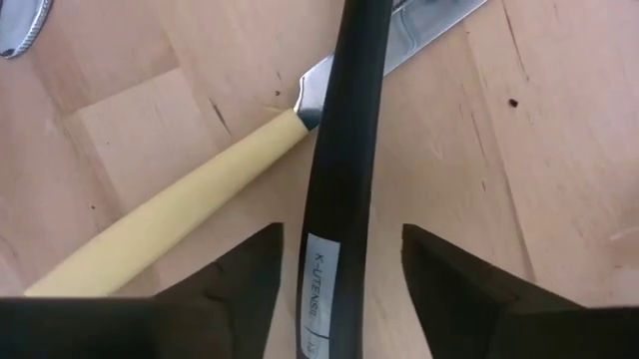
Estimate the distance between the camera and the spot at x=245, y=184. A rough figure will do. 0.11 metres.
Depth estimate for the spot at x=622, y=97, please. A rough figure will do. 0.11 metres.
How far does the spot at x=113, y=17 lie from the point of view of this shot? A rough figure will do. 0.10 metres.
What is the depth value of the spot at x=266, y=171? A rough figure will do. 0.11 metres.
